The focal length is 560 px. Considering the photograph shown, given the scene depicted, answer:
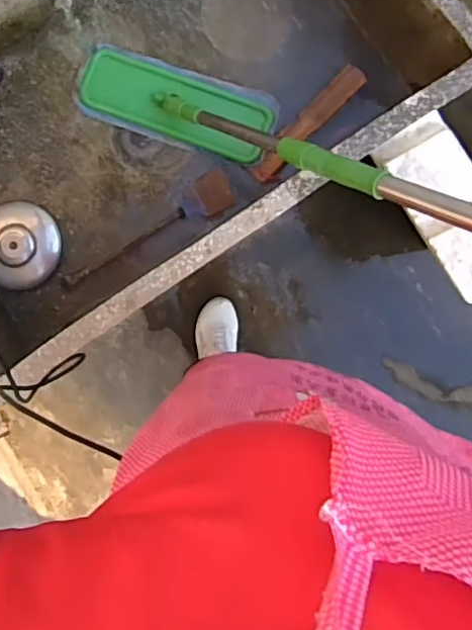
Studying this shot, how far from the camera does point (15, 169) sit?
0.837m

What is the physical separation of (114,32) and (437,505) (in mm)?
779

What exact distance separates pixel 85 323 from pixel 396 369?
101.5cm

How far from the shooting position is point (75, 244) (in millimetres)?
858

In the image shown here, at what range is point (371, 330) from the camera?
58.78 inches

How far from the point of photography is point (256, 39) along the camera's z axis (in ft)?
2.702

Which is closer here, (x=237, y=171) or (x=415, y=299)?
(x=237, y=171)

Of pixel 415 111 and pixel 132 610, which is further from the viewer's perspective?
pixel 415 111

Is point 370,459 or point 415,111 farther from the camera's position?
point 415,111

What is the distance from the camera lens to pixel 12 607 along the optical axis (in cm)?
18.7

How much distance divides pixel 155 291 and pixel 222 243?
0.101 m

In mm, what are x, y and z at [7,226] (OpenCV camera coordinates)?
(-360, -141, 831)

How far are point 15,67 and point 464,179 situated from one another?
2.409 feet

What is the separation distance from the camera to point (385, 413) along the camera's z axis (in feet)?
2.356

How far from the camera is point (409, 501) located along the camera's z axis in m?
0.286

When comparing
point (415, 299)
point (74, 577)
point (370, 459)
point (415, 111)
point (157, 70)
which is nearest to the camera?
point (74, 577)

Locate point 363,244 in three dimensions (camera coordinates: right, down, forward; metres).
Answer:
(0.309, -0.195, 1.474)

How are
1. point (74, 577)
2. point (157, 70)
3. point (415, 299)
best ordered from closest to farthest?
point (74, 577), point (157, 70), point (415, 299)

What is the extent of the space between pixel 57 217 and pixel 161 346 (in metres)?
0.694

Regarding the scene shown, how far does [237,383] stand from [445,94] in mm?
414

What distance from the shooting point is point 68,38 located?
0.798m

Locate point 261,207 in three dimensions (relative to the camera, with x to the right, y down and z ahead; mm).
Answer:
(28, -134, 675)

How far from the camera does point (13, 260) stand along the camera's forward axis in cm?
83.6
